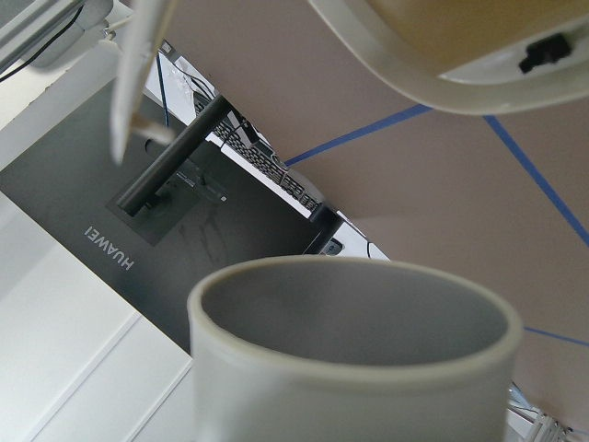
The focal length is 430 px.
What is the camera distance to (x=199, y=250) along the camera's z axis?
75.9 cm

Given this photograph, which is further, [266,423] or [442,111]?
[442,111]

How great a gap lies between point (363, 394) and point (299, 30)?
1.320 ft

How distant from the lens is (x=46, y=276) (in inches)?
89.99

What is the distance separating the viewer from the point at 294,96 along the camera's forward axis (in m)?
0.528

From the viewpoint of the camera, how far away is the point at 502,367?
0.100m

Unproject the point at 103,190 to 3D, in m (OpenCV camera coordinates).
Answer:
(-0.353, -0.054, 0.783)

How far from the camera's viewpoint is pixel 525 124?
33.0 centimetres

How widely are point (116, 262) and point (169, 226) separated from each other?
0.110 m

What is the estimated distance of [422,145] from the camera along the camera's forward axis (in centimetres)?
43.9

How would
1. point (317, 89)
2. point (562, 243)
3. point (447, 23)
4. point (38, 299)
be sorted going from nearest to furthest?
point (447, 23) → point (562, 243) → point (317, 89) → point (38, 299)

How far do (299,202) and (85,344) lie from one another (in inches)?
71.19

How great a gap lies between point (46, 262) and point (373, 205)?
2.216 metres

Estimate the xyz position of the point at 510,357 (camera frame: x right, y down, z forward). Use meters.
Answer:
(0.058, 0.037, 0.114)

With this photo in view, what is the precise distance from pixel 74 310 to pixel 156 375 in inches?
23.11

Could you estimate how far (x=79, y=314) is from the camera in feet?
7.654

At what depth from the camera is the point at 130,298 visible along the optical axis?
73.1 centimetres

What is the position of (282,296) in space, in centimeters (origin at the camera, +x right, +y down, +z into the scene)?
(-0.5, 2.8, 15.4)

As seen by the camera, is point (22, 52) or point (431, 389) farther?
point (22, 52)

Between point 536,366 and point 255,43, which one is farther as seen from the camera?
point 536,366

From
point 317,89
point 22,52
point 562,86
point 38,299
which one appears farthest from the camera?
point 38,299

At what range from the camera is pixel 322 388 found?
0.081 metres

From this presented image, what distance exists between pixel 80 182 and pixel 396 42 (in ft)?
2.479
